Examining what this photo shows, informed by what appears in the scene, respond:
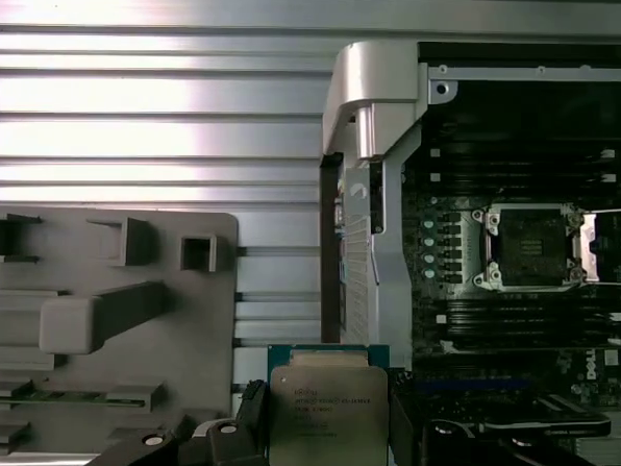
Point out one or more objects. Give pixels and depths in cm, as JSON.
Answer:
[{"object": "grey fixture plate", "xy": [97, 323], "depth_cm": 21.9}, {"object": "open cpu socket", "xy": [528, 247], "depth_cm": 35.4}]

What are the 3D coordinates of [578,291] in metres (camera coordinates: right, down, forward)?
(0.231, 0.050, 0.356)

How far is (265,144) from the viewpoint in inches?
14.46

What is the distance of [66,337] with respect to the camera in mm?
211

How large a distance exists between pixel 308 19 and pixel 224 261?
0.23 m

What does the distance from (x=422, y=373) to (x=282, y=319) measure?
12.6 cm

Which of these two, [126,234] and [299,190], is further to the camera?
[299,190]

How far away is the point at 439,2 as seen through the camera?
1.246 feet

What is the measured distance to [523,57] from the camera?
0.21m

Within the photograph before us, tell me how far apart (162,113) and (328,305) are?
8.83 inches

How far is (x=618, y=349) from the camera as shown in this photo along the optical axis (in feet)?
1.17

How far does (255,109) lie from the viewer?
1.207 feet

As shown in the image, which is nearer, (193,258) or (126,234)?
(126,234)

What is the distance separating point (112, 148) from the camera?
0.36m

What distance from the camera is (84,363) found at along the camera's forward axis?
0.34 meters

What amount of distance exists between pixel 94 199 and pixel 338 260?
220mm

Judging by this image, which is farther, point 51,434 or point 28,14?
point 28,14

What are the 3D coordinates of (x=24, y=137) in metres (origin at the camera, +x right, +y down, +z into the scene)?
(-0.254, -0.085, 0.358)
